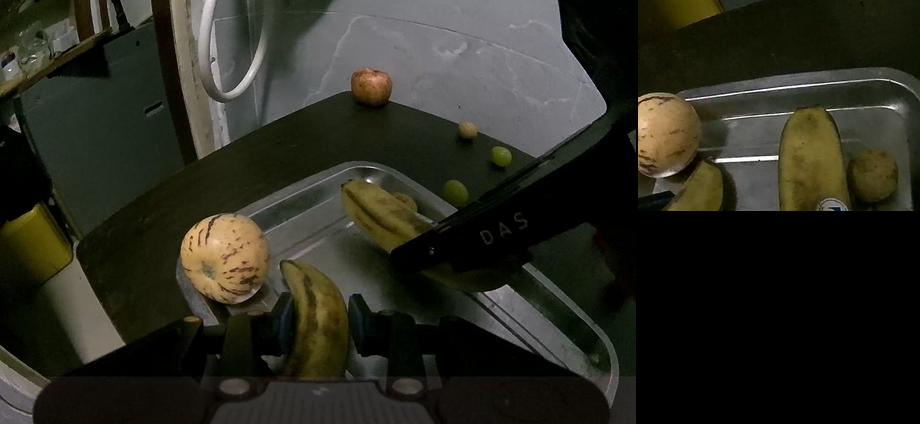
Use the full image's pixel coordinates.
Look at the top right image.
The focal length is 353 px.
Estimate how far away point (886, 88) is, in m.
0.21
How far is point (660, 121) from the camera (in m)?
0.19
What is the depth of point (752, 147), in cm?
22.4
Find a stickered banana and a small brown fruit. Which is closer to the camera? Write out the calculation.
Stickered banana: at (812, 184), depth ≈ 14.2 cm
Small brown fruit: at (872, 174), depth ≈ 16.9 cm
Compare the depths: 14.2 < 16.9
Answer: stickered banana
